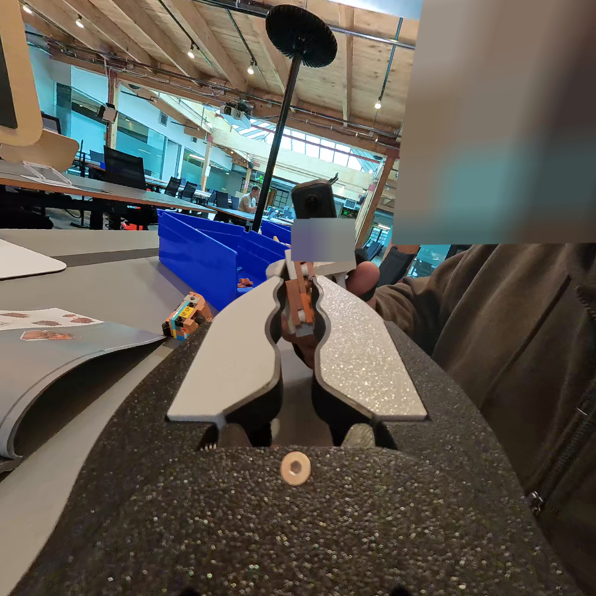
Question: Which one is closer to the lens, pixel (2, 461) or the blue bin seen at (200, 258), in this image?
Answer: Pixel (2, 461)

Question: Can you measure the bench seen at (106, 283) to pixel (183, 35)? Round it.
Answer: Approx. 6.4 meters

Question: So is pixel (433, 295) further from the camera than 0.32 meters, would you say? (yes/no)
Answer: Yes

Question: I want to know how far the bench seen at (106, 283) is from the camera. Round it.
Answer: Approx. 0.4 meters

Question: Camera-to-pixel (183, 35) range? Round it.
Answer: Approx. 4.4 meters

Question: Camera-to-pixel (100, 111) range? Round it.
Answer: Approx. 4.6 meters

Question: From where this photo was taken, how far away is pixel (283, 2)? Round it.
Answer: Approx. 3.0 meters

Question: Which object, pixel (79, 28) or pixel (120, 178), has more distance to the camera?
Answer: Pixel (79, 28)

